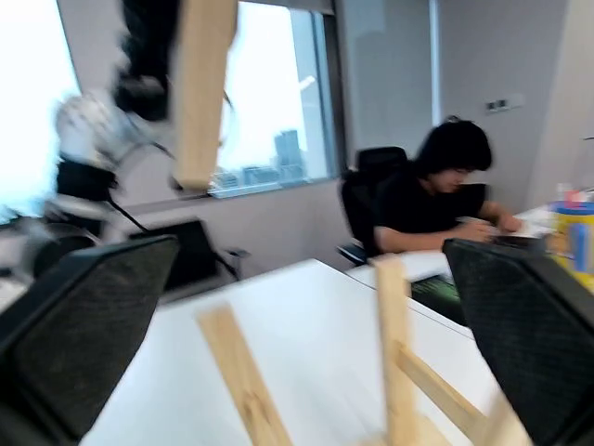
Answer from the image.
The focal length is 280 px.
Which is nearer to us in this shot, point x=353, y=288 or point x=108, y=329? Answer in a sentence.

Pretty sure it's point x=108, y=329.

In terms of depth, which comes first from the camera: point x=433, y=294 or point x=112, y=346? Answer in a sentence.

That's point x=112, y=346.

Please estimate how far point x=112, y=346 lies from point x=125, y=361. Roughly is fine. Tell me briefly.

8 mm

What's the distance from my viewpoint to point x=125, y=361? Roughly is fine. Answer in a sentence.

The camera is 68 mm from point x=125, y=361.

Compute the depth of point x=135, y=287 in camera coordinates. Roughly is fine. Tell me briefly.

Estimated at 71 mm.

How far into the scene is point x=517, y=268, counting from the camera? Roughly is fine. Tell me briefly.

About 63 mm from the camera.

